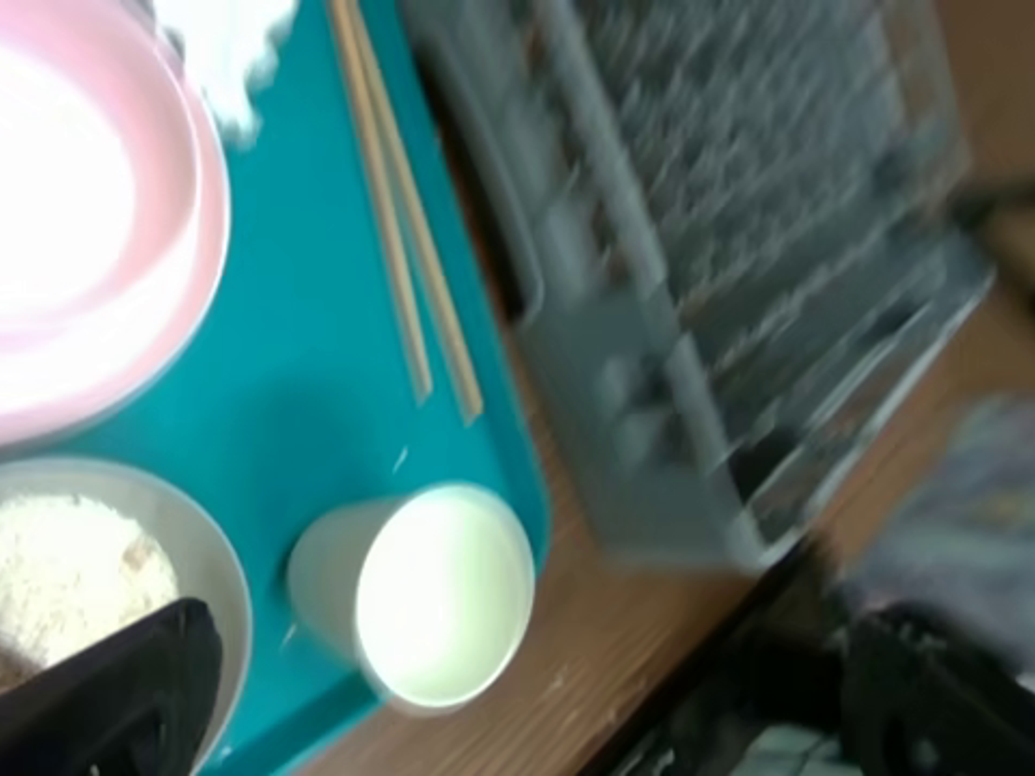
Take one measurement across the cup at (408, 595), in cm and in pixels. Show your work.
Actual span: about 7.8 cm
Endpoints: (350, 659), (499, 498)
Apparent span = sqrt((499 - 350)^2 + (659 - 498)^2) = 219 px
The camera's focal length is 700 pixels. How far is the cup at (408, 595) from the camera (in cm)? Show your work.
Depth = focal length * actual span / apparent span = 700 * 7.8 / 219 = 24.9 cm
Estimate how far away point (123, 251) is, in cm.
25.8
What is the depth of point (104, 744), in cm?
7.2
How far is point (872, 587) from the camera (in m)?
1.007
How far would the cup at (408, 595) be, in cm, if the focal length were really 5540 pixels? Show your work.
Depth = focal length * actual span / apparent span = 5540 * 7.8 / 219 = 197.3 cm
